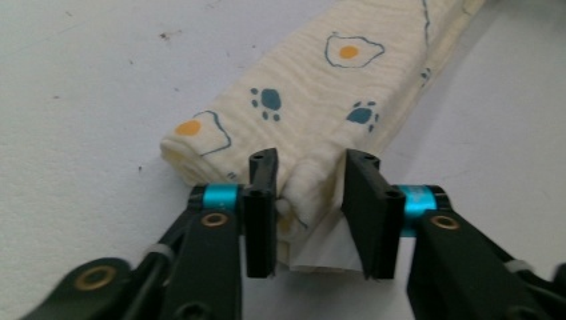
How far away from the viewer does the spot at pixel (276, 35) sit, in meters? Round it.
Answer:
approx. 0.18 meters
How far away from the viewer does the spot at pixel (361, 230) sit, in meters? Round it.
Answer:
approx. 0.08 meters
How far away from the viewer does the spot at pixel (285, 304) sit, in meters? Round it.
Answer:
approx. 0.10 meters
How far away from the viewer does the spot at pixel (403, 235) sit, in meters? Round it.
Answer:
approx. 0.08 meters
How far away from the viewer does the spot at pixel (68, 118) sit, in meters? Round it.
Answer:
approx. 0.13 meters
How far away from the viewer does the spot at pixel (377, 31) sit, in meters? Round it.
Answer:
approx. 0.16 meters
